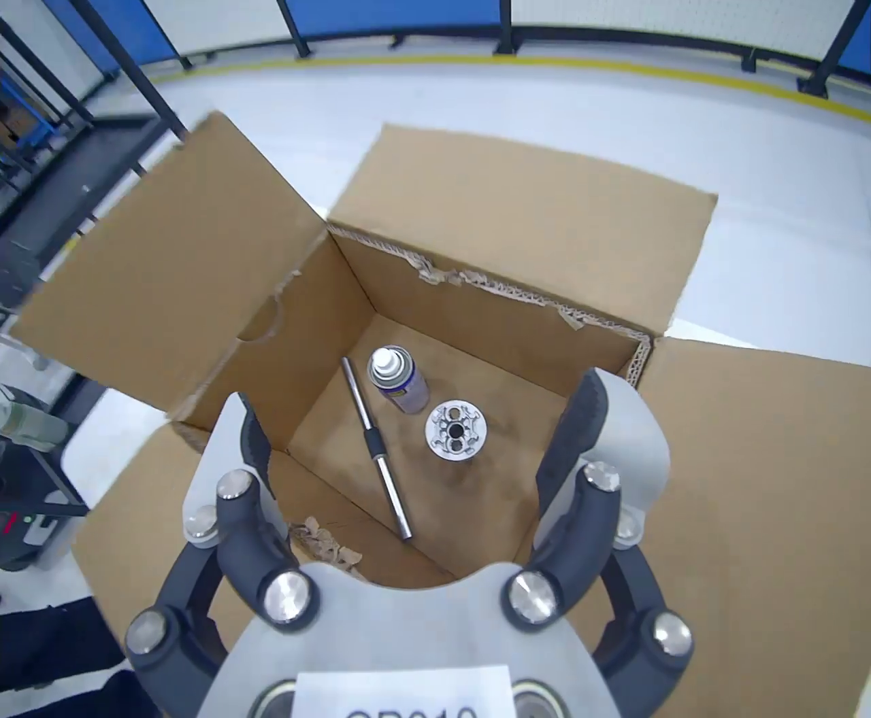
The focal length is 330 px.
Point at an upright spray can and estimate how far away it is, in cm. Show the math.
Position in the image: (397, 379)
Endpoints: (379, 390), (418, 369)
Size in the image = sqrt((418 - 379)**2 + (390 - 369)**2) = 44 px
Real size ~ 4.0 cm
Depth = focal length * real size / size in the image = 330 * 4.0 / 44 = 30.0 cm
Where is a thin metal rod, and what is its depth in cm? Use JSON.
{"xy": [377, 448], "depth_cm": 36.5}
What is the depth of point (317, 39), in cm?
211.4
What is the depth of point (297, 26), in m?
2.068
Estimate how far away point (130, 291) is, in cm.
23.2
